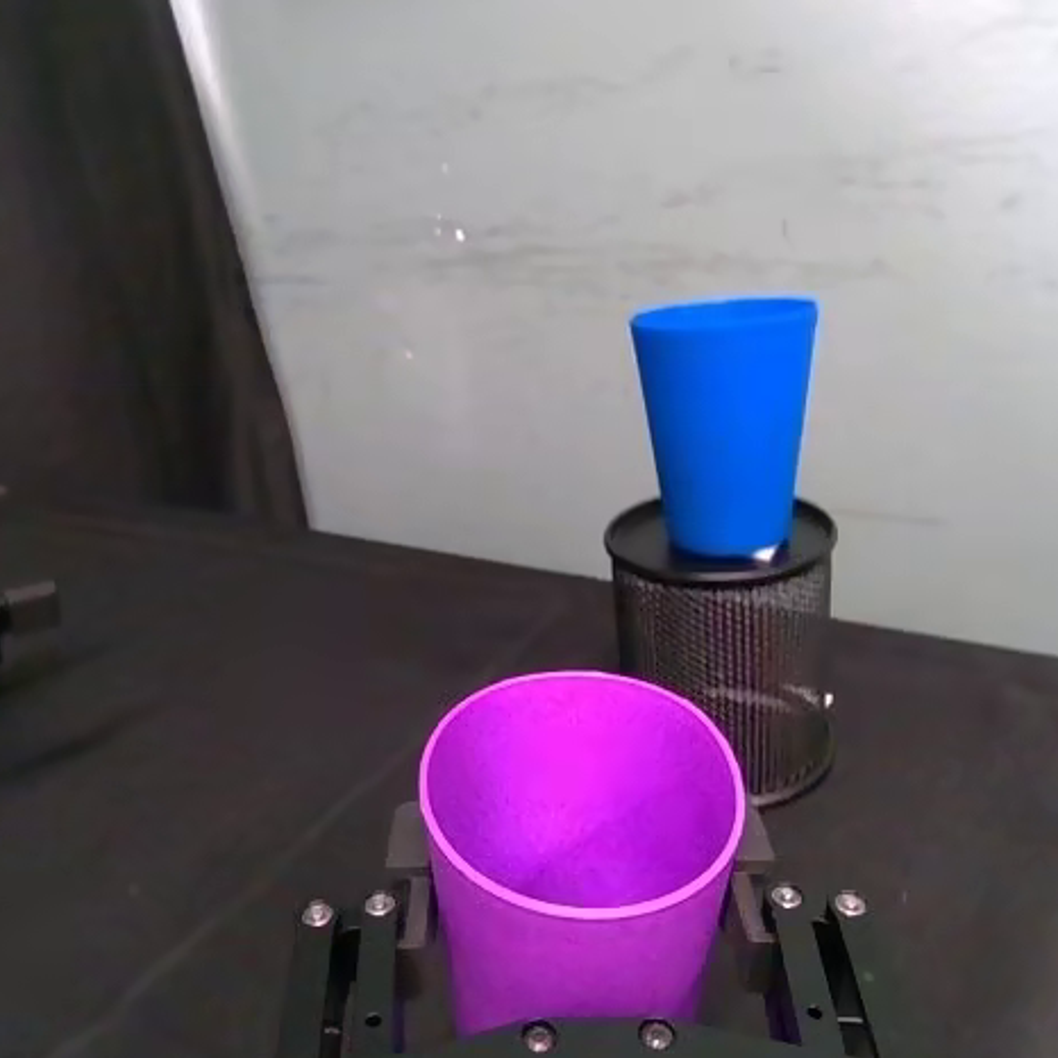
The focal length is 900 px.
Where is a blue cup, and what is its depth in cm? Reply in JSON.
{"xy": [725, 364], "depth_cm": 28.4}
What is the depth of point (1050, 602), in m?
0.659
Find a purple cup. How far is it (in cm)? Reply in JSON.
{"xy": [584, 804], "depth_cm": 17.0}
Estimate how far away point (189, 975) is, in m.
0.289
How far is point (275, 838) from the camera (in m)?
0.348
